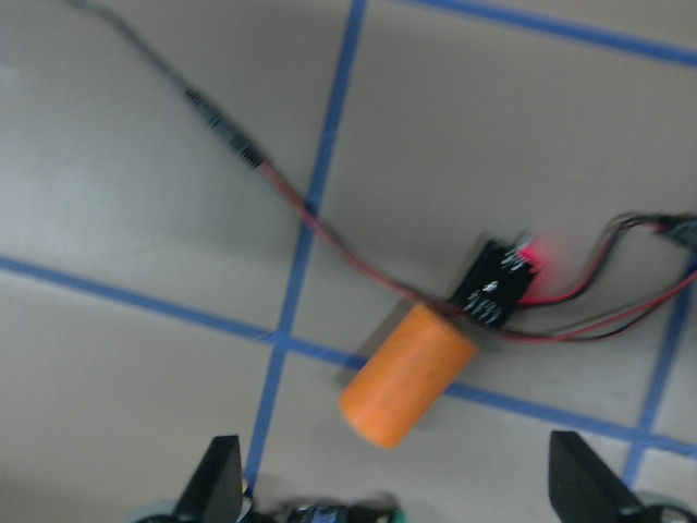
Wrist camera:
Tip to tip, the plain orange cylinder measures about 8.1 cm.
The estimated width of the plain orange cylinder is 4.1 cm.
